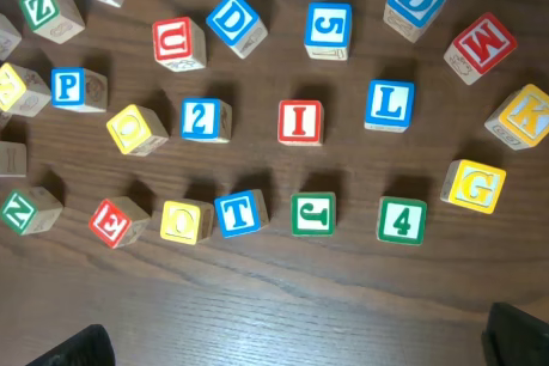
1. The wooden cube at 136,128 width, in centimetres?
3.9 centimetres
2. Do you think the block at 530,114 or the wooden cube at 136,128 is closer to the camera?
the block
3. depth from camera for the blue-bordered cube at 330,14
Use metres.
0.267 metres
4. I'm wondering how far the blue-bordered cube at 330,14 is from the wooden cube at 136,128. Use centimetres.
16.6 centimetres
